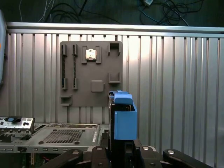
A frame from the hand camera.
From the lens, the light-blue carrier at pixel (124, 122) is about 0.113 m away.
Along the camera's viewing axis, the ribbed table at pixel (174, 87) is 0.478 m out.
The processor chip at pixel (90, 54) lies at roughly 0.449 m from the camera.
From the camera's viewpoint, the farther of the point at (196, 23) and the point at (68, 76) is the point at (196, 23).
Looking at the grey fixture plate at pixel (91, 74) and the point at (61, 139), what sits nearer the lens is the point at (61, 139).
